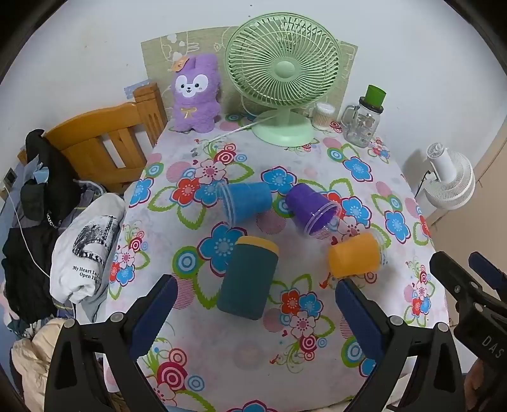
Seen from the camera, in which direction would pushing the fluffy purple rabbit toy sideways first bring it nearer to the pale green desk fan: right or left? right
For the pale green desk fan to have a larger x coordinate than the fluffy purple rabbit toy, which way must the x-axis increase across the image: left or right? right
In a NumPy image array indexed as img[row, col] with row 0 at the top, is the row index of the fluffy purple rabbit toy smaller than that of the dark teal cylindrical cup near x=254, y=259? yes
